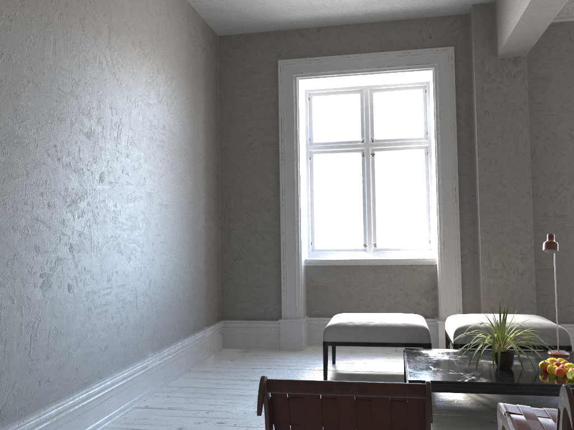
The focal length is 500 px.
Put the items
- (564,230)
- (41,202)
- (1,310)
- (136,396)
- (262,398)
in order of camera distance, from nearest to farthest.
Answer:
1. (262,398)
2. (1,310)
3. (41,202)
4. (136,396)
5. (564,230)

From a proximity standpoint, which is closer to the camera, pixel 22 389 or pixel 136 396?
pixel 22 389

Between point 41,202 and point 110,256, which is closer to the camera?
point 41,202

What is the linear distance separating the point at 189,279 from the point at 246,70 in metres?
2.28

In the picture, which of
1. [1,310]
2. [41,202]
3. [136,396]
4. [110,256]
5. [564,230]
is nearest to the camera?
[1,310]

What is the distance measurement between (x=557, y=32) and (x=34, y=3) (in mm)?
4408

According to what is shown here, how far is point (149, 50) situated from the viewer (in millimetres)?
3763

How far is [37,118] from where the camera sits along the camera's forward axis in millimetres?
2549

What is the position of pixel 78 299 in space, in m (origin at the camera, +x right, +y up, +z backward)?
(-1.32, -0.49, -2.84)

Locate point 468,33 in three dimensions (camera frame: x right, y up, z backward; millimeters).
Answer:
(1567, 1783, -4866)

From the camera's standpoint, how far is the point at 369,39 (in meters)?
5.03

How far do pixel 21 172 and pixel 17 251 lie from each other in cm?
39

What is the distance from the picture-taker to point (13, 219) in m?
2.37

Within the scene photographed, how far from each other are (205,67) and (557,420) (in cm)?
440

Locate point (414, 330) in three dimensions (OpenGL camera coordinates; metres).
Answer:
(0.81, -0.88, -3.77)

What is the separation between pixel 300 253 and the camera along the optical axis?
505 centimetres

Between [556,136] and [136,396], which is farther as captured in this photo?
[556,136]

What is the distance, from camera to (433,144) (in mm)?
4986

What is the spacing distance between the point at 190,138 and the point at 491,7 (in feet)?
10.0

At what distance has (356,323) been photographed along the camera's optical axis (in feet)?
12.8

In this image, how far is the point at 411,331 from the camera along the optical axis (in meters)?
3.78

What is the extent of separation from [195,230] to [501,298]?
286cm

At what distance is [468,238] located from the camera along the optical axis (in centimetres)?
479
